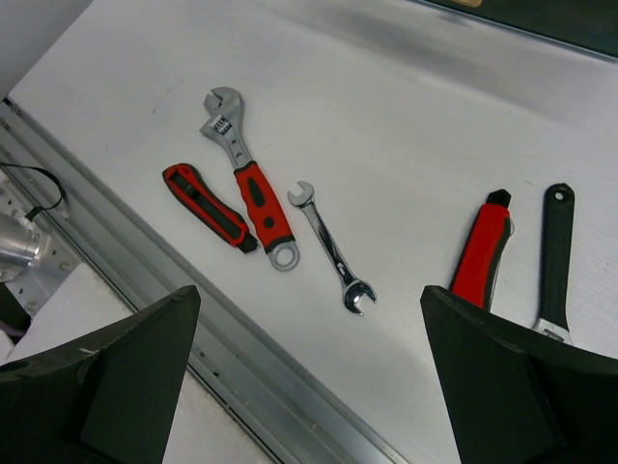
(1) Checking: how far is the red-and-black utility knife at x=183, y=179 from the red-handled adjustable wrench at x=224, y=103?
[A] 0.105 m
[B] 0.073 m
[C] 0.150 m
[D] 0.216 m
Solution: [A] 0.105 m
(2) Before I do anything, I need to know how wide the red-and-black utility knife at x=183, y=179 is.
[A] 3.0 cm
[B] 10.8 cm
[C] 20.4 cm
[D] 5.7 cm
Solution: [A] 3.0 cm
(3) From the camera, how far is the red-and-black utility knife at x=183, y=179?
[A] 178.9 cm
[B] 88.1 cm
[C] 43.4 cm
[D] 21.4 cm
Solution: [C] 43.4 cm
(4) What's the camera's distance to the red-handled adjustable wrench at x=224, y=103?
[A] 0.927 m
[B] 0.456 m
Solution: [B] 0.456 m
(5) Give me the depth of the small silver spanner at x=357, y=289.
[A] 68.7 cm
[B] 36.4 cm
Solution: [B] 36.4 cm
